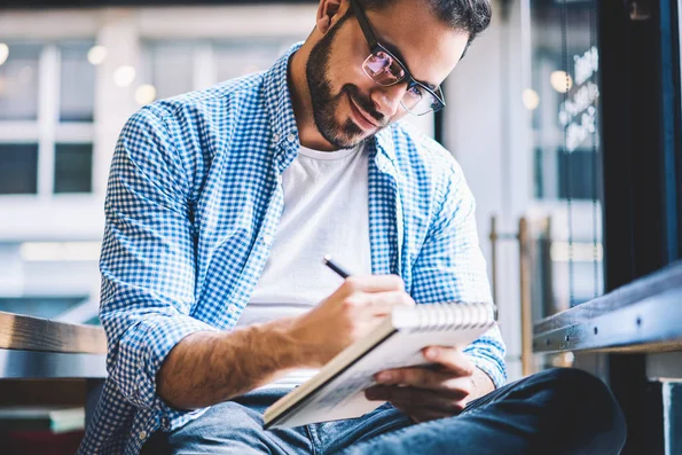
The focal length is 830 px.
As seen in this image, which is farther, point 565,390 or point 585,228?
point 585,228

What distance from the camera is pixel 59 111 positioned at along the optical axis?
5635mm

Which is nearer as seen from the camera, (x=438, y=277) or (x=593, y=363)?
(x=438, y=277)

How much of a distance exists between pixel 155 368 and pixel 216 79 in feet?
15.2

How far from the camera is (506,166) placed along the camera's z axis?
13.0ft

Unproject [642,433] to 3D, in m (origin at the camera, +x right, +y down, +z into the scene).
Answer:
(0.61, 0.42, 1.68)

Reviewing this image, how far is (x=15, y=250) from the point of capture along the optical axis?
17.2 ft

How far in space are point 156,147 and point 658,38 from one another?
1.01 m

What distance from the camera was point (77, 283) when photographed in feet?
18.0

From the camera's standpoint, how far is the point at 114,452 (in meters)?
1.37

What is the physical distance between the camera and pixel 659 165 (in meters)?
1.65

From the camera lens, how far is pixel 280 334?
3.34 feet

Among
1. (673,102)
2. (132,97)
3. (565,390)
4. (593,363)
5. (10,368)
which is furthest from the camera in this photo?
(132,97)

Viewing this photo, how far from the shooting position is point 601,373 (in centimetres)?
188

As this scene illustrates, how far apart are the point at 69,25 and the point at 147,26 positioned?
0.53 meters

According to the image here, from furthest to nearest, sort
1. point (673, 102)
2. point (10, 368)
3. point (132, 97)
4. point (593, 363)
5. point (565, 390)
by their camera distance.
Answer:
point (132, 97) → point (593, 363) → point (673, 102) → point (10, 368) → point (565, 390)

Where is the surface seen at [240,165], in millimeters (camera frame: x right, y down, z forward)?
(-175, -107, 1446)

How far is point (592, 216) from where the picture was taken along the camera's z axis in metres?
2.17

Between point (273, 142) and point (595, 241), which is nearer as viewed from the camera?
point (273, 142)

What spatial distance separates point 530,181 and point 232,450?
314cm

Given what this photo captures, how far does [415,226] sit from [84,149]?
437 cm

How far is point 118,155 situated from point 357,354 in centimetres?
72

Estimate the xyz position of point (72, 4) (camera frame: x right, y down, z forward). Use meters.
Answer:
(-1.34, -1.12, 4.17)
